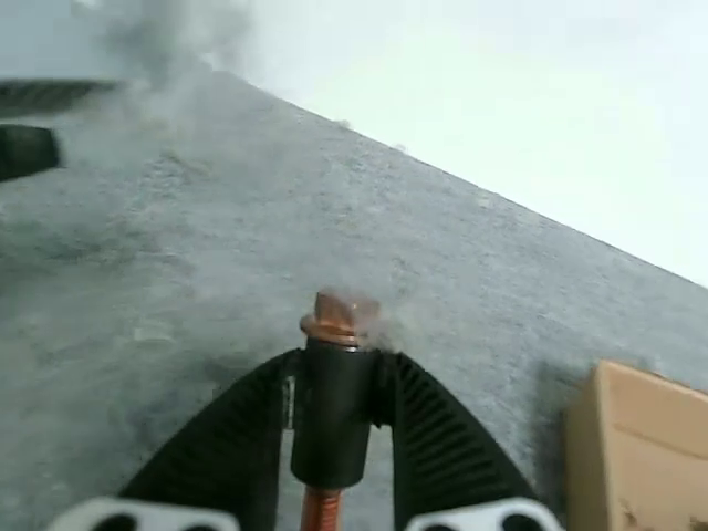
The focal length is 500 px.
In this image, the depth of the sleeve at (329, 416) is roughly 12cm.
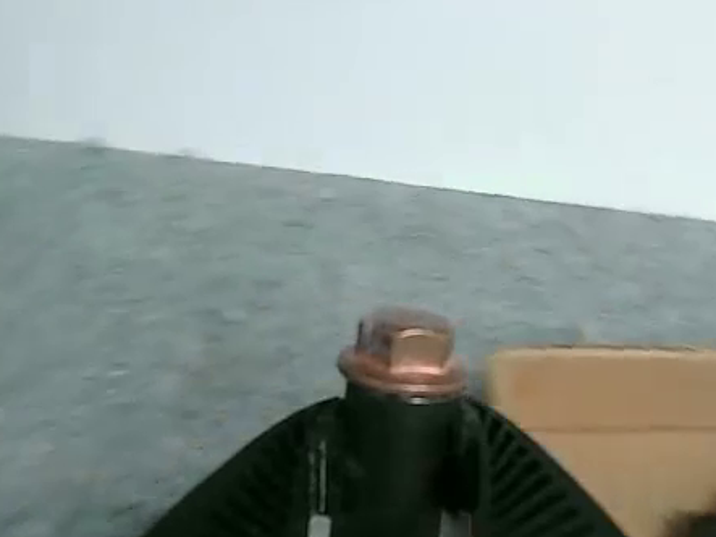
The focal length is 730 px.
In this image, the depth of the sleeved bolt at (388, 479) is roughly 12cm.
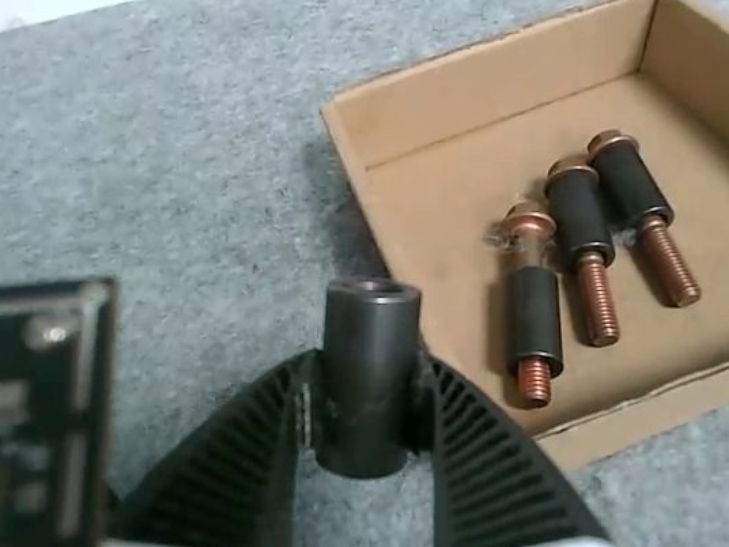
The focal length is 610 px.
In this image, the depth of the spot at (56, 227) is roughly 29cm.
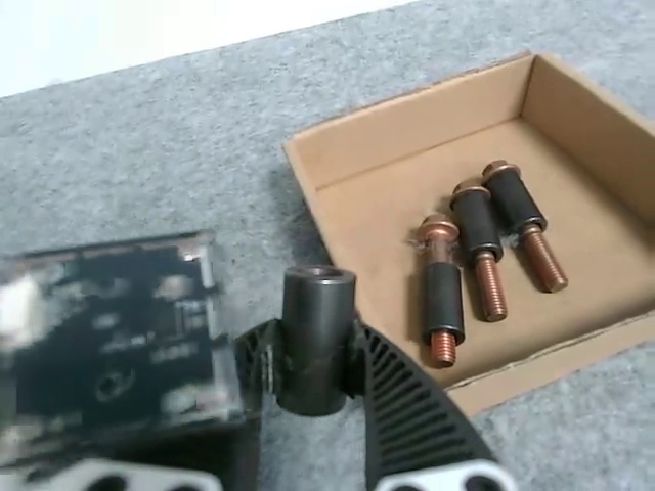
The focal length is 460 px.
In this image, the depth of the black sleeve at (314, 317) is roughly 12cm.
